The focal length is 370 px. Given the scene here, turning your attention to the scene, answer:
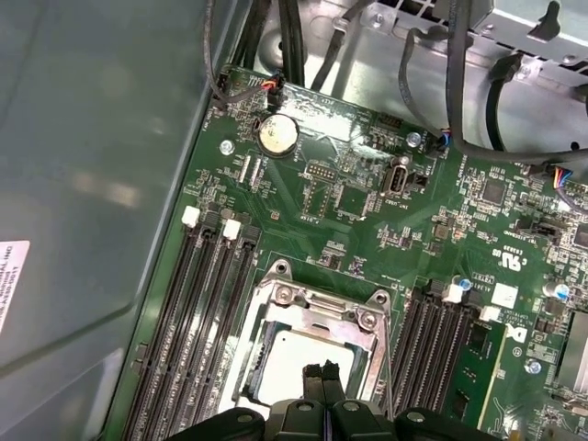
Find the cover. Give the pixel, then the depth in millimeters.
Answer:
(321, 320), 185 millimeters

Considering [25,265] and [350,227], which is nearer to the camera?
[25,265]

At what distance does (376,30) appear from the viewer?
0.212 metres

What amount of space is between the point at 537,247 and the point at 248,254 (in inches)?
6.29

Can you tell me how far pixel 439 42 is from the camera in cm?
21.5

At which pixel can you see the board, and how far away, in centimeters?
(367, 211), 19.6 centimeters

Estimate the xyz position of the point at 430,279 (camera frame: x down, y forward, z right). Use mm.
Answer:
(27, 182, 69)

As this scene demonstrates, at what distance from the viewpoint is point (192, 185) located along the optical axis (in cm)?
19.1

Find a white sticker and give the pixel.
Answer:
[10,277]

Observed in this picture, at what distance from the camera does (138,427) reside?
0.184 metres

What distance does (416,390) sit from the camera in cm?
19.2

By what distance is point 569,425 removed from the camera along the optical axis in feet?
0.653

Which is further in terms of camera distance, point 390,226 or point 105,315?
point 390,226

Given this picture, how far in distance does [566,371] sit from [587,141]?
0.135m

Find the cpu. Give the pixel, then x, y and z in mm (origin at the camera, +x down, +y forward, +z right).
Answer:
(283, 361), at (68, 183, -5)

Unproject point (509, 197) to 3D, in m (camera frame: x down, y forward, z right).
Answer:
(-0.016, 0.201, 0.121)

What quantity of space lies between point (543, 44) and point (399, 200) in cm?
9.3

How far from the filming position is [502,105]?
0.214 m

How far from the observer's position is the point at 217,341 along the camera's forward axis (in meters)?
0.187

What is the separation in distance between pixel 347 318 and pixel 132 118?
0.442ft

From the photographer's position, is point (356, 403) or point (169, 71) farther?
point (169, 71)
